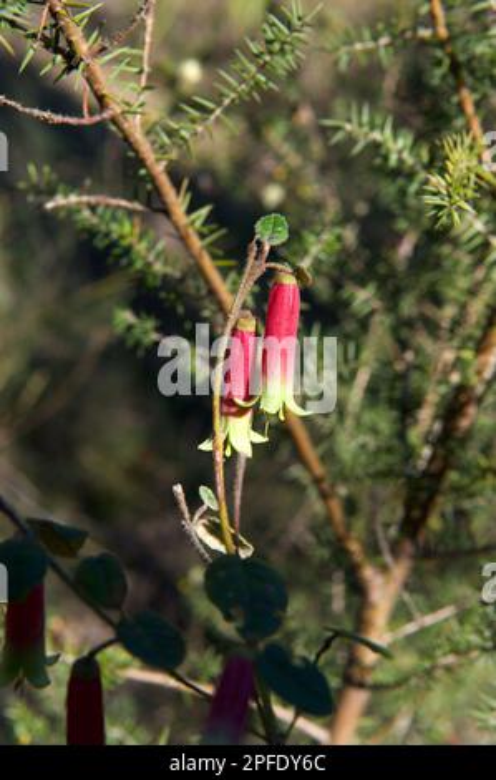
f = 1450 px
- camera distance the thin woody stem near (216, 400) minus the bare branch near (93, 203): -70 millimetres
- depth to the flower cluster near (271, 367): 309 millimetres
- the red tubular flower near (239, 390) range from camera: 306 millimetres
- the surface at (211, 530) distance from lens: 309 millimetres
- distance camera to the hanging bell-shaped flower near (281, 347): 311 millimetres
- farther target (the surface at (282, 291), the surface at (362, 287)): the surface at (362, 287)
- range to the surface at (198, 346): 397 millimetres
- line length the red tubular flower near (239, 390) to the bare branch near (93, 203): 73 millimetres
